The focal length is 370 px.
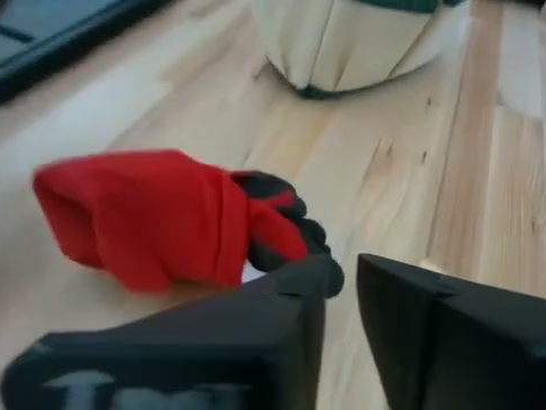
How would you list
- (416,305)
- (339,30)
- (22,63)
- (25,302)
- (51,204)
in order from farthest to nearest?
(22,63)
(339,30)
(25,302)
(51,204)
(416,305)

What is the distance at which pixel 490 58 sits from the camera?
380mm

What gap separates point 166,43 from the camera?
365 millimetres

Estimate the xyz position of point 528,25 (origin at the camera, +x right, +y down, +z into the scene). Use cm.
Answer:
(32.4, -22.8, 43.7)

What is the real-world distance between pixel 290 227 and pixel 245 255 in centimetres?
2.6

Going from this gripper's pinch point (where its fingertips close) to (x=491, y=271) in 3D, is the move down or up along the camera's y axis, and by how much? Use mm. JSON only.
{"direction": "down", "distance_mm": 21}

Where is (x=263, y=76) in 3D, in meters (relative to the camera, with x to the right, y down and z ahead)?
(-0.008, -0.115, 0.336)

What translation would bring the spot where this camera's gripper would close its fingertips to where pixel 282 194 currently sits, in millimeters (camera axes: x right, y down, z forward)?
(-15, -26, 83)

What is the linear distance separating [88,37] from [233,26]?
0.138m

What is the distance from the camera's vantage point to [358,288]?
96 millimetres

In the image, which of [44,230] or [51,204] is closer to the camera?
[51,204]

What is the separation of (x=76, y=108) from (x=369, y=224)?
0.238 m

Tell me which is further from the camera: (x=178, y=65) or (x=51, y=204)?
(x=178, y=65)

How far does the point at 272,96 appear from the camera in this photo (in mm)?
319

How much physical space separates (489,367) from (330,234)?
7.47 inches

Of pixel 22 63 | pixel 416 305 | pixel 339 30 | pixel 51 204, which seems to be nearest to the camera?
pixel 416 305

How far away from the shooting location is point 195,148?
274mm

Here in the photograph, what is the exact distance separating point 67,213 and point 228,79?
0.695 feet

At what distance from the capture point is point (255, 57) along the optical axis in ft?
1.168

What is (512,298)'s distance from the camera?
5.7cm

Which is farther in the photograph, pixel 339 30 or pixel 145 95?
pixel 145 95

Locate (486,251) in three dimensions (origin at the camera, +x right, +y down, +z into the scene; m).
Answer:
(0.136, 0.030, 0.223)

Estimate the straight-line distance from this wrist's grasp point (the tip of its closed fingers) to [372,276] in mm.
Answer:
19

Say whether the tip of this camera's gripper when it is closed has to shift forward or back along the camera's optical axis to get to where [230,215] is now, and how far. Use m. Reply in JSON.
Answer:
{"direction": "forward", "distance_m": 0.061}

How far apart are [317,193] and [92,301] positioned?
0.146m

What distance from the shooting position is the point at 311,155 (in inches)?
10.77

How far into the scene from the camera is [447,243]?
0.226 metres
